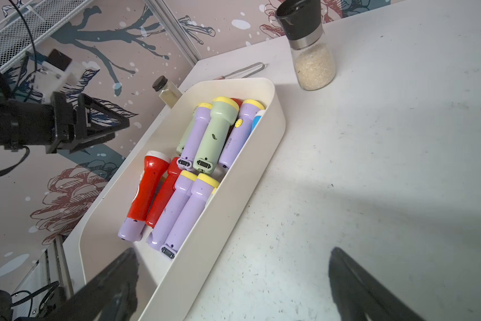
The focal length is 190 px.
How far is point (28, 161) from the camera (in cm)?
50.4
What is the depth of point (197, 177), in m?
0.313
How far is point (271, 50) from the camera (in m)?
0.498
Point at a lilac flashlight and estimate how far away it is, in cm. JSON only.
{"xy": [251, 107], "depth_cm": 32.7}
